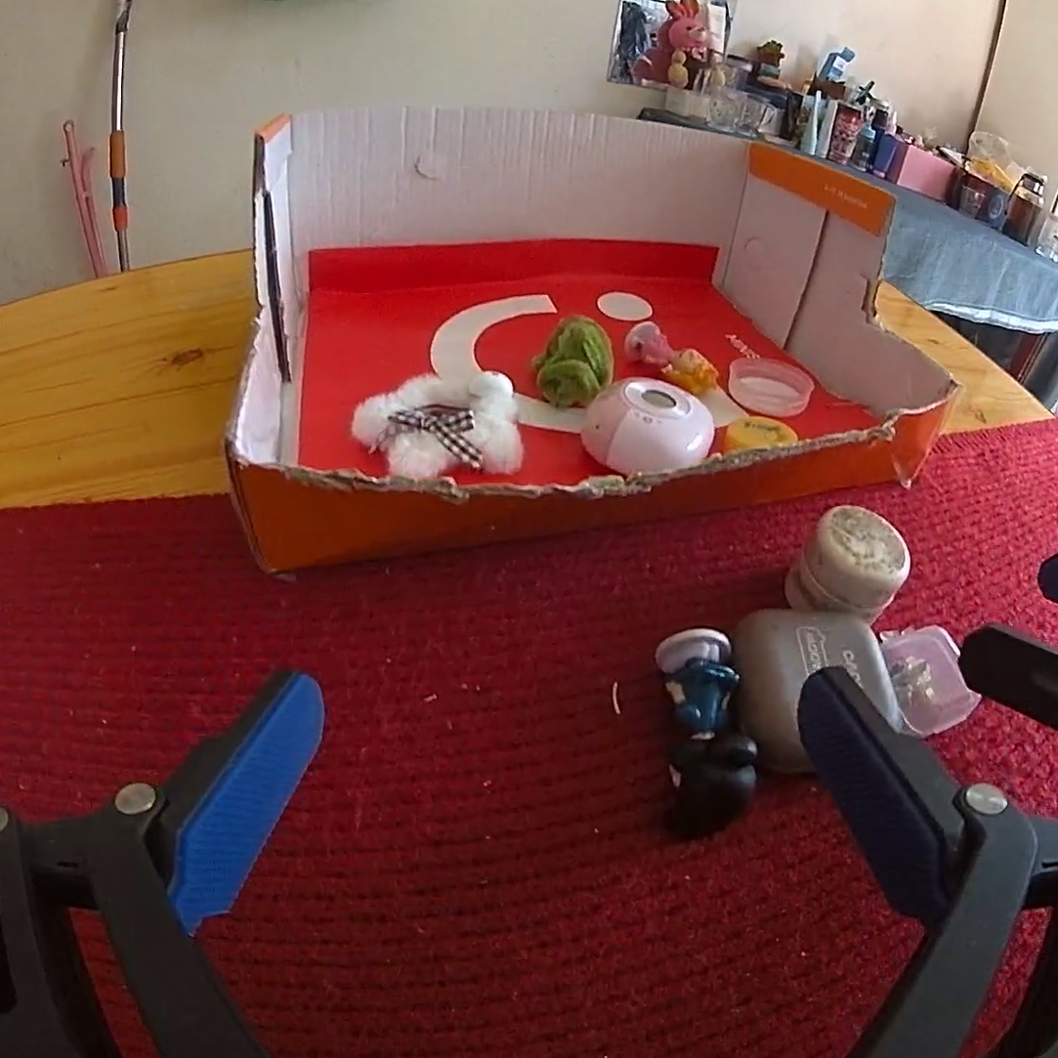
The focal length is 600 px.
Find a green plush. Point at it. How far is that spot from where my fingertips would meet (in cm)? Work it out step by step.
Where the fingertips would meet: pixel (558, 660), depth ~ 13.1 cm
Green plush: pixel (576, 361), depth ~ 23.2 cm
Ahead = object depth - fingertip depth = 23.2 - 13.1 = 10.1 cm
Right of the fingertips ~ 0.7 cm
Down from the fingertips ~ -9.1 cm
Distance = sqrt(ahead**2 + right**2 + down**2) = sqrt(10.1**2 + 0.7**2 + (-9.1)**2) = 13.6 cm
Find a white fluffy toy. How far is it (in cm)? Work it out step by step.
Pixel: (430, 428)
Edge pixels: (353, 433), (515, 420)
Size in pixels = sqrt((515 - 353)**2 + (433 - 420)**2) = 163 px
Physical size ~ 5.8 cm
Distance = focal length * physical size / size in pixels = 600 * 5.8 / 163 = 21.3 cm
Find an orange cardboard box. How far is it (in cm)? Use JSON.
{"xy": [485, 220], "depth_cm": 31.0}
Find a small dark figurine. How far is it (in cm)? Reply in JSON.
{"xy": [712, 772], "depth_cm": 12.3}
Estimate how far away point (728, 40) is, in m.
1.066
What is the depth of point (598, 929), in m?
0.109
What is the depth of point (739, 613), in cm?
18.2
